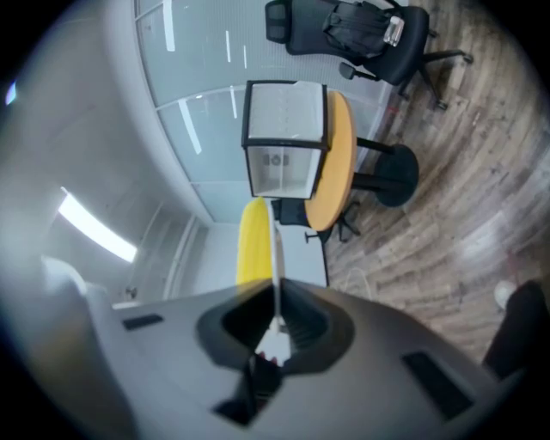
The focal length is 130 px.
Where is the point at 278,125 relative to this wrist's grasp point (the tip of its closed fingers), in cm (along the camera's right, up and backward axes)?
(1.6, 51.1, -46.6)

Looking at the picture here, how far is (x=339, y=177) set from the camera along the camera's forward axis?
21.13 inches

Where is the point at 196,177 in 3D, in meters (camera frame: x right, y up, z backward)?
(-1.166, 0.569, -1.648)

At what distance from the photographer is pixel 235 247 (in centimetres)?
246.9

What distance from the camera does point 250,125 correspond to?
575 millimetres

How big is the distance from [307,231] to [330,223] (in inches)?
77.97

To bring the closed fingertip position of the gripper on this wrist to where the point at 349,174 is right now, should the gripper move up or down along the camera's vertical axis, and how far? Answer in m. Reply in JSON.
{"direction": "up", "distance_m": 0.221}

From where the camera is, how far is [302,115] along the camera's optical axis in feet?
1.821

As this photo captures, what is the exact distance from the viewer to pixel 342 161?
1.660 feet

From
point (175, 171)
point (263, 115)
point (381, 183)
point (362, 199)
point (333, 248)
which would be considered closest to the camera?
point (263, 115)

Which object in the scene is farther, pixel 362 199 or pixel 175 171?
pixel 175 171

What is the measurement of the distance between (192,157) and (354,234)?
88.62 inches

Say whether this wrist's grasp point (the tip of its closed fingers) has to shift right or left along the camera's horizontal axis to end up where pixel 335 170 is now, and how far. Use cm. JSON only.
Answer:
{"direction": "right", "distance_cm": 29.1}

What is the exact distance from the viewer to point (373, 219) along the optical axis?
3.830 ft

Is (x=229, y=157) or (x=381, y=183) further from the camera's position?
(x=229, y=157)

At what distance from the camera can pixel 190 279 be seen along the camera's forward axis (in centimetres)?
207.6

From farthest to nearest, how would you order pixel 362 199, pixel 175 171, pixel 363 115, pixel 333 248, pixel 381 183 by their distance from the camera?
pixel 333 248 → pixel 175 171 → pixel 362 199 → pixel 363 115 → pixel 381 183

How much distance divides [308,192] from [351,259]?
3.945 feet

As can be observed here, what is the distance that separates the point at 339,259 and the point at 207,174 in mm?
2309

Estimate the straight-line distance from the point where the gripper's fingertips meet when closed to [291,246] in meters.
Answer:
2.417

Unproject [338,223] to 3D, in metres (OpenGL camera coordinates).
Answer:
(0.856, -0.099, -1.712)

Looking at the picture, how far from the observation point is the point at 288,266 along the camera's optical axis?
2.239m

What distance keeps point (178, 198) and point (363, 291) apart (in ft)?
10.274

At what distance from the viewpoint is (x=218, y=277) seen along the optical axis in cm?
213.7

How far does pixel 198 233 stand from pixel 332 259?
284.3 cm

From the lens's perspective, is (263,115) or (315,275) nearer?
(263,115)

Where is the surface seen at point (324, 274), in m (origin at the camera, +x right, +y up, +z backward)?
(0.857, -1.048, -2.153)
